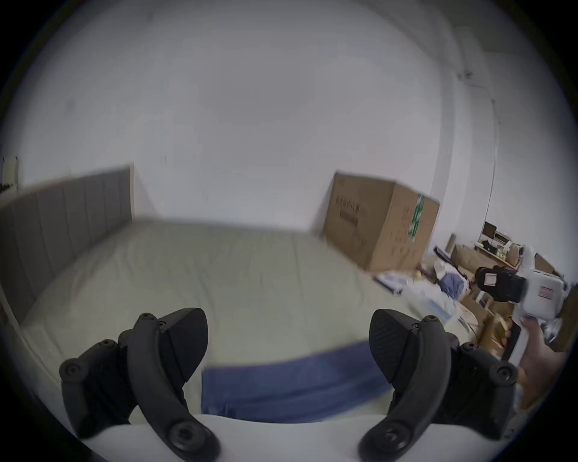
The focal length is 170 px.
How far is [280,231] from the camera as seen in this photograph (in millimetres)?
1173

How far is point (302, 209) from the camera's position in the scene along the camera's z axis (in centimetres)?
128.9

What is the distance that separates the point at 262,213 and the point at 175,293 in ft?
2.801

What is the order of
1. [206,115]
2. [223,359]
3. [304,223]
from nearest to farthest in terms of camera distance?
[223,359] → [206,115] → [304,223]

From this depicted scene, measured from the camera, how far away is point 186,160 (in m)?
0.945

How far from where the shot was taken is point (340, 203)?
1178 millimetres

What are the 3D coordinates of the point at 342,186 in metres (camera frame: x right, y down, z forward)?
(0.378, -0.324, 1.165)

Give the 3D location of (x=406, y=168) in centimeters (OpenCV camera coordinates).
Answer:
(118.8, -64.2, 139.8)

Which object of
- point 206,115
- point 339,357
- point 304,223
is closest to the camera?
point 339,357

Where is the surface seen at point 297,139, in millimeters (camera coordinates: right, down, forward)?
(59, -643, 1080)

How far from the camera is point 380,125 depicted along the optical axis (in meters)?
1.162

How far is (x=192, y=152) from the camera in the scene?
93.7 cm

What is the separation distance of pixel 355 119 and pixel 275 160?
0.737 m

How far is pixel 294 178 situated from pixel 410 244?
89.1 centimetres

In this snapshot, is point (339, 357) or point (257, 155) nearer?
point (339, 357)

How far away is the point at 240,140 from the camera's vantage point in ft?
3.253

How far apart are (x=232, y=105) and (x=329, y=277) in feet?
3.872

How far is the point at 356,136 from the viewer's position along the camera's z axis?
1.161 metres

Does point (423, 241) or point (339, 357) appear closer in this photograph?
point (339, 357)

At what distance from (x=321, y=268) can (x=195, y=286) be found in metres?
0.566

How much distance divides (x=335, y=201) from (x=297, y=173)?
1.157 feet

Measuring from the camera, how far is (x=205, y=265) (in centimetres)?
64.0

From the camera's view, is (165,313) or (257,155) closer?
(165,313)
